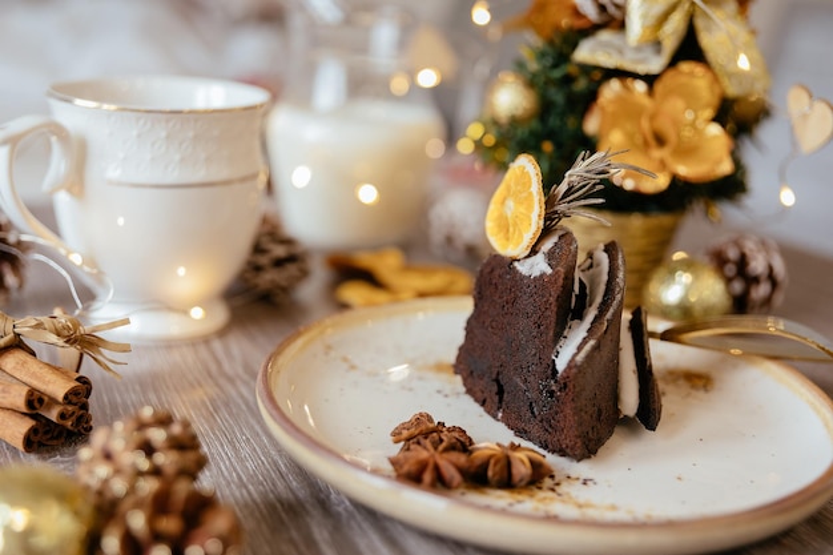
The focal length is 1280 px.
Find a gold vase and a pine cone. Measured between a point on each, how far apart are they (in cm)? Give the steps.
Gold vase: pixel (632, 242), depth ≈ 63.9 cm
Pine cone: pixel (137, 454), depth ≈ 40.0 cm
Gap across the image ≈ 20.8 cm
Depth gap = 63.9 − 40.0 = 23.9 cm
Distance = √(gap across the image² + depth gap²) = √(20.8² + 23.9²) = 31.7 cm
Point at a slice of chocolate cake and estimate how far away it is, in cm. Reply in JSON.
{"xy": [555, 324], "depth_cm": 48.3}
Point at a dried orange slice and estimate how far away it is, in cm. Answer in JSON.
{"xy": [516, 209], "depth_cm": 50.3}
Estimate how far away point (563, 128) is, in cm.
63.5
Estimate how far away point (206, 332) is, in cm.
59.8
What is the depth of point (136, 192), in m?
0.553
